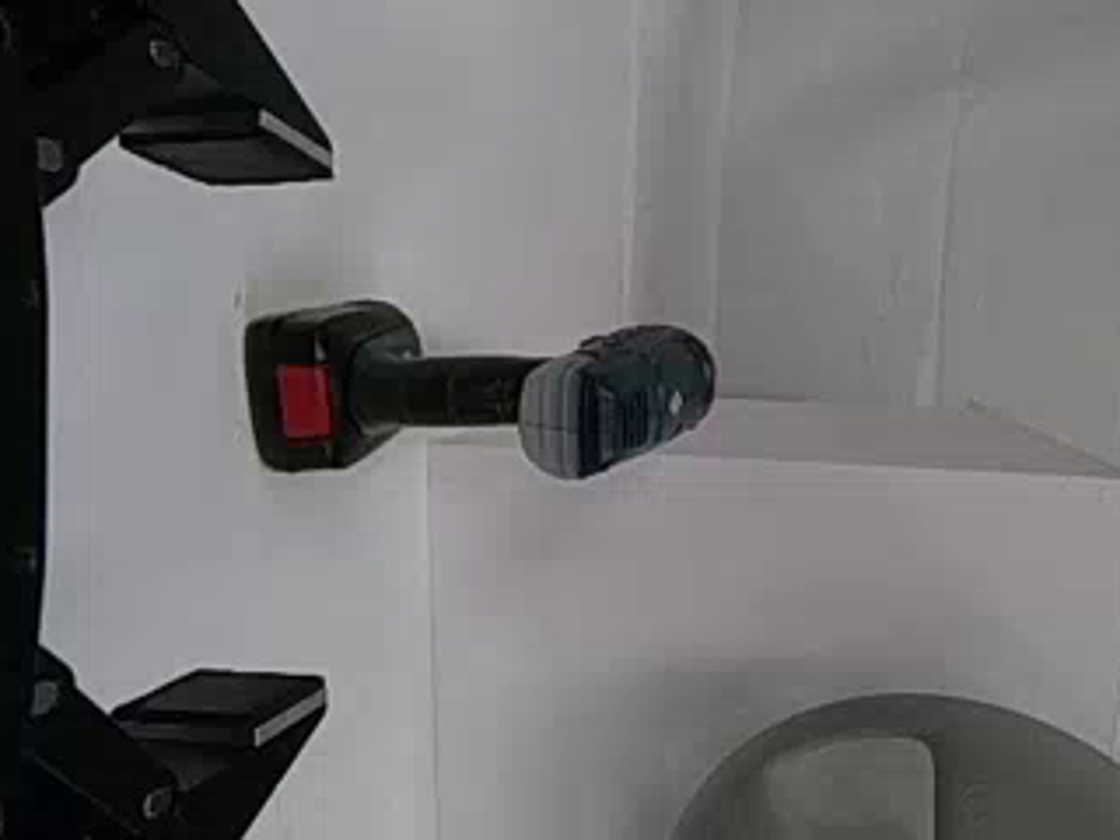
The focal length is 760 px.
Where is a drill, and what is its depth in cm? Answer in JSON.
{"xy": [600, 404], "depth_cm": 25.9}
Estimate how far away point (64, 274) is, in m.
0.220
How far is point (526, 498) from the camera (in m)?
0.445
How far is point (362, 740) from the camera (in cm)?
39.3
